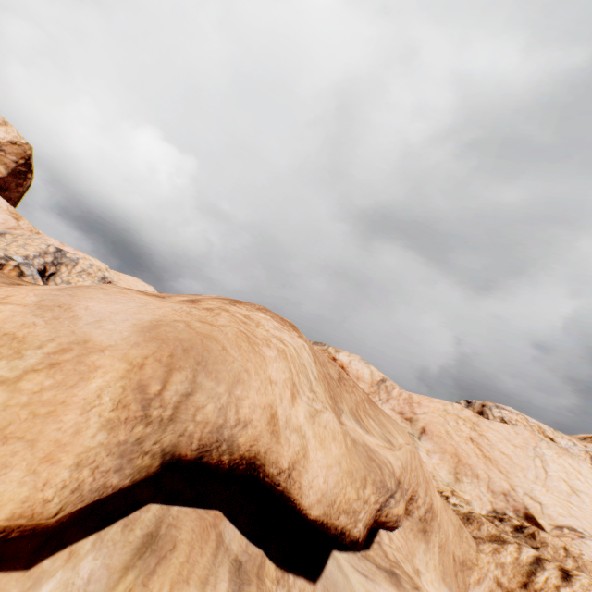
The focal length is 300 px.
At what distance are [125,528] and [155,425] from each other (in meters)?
1.37

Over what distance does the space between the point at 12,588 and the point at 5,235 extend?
3857cm

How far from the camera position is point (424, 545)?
25.5ft

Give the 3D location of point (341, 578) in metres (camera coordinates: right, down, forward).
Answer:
(0.82, 5.08, 5.32)

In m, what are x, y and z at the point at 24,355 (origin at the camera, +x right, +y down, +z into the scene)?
(-2.50, 0.55, 2.73)

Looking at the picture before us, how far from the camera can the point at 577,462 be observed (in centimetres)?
2138

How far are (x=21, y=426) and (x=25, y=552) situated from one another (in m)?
1.33

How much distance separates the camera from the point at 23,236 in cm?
3044

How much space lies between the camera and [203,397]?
3504 mm

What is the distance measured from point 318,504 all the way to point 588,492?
2627cm

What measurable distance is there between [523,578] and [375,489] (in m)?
8.76

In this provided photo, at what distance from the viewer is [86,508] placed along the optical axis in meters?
2.68

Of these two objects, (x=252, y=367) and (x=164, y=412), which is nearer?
(x=164, y=412)

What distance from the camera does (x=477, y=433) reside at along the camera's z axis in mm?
23734

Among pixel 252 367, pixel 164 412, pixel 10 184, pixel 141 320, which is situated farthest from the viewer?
pixel 10 184

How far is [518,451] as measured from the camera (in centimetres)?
2169

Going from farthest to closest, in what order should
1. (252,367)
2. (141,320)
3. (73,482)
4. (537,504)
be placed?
(537,504), (252,367), (141,320), (73,482)

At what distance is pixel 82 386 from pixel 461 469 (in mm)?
25705

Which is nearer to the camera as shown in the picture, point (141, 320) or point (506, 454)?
point (141, 320)

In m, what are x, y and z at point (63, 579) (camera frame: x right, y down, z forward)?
(-2.22, 2.70, 2.82)

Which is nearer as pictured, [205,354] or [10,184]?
[205,354]

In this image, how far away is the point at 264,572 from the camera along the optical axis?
432cm

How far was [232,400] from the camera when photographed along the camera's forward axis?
3789mm
